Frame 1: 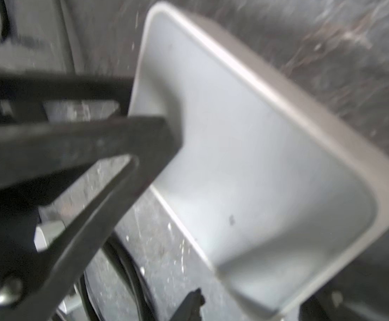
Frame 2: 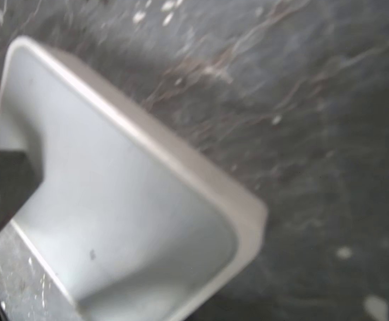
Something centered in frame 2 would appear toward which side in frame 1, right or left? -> right
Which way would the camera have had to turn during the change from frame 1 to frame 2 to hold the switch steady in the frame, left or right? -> left
